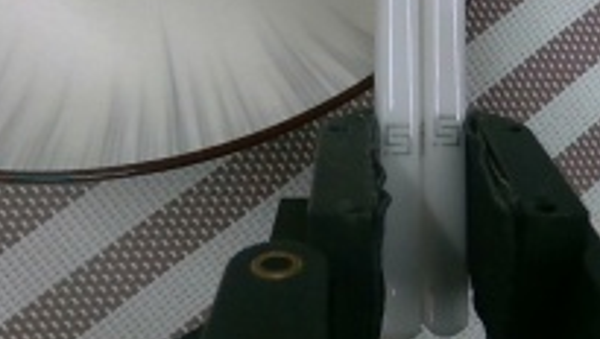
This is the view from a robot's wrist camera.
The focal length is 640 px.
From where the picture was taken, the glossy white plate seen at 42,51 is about 12 centimeters away.
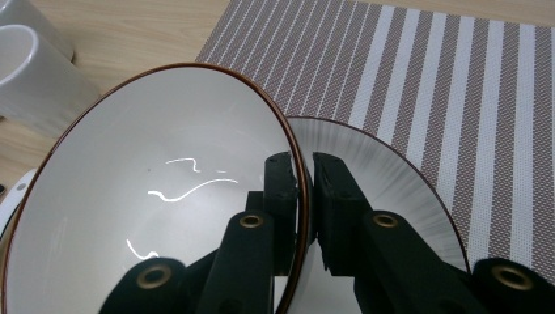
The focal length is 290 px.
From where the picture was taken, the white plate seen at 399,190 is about 17 centimeters away.
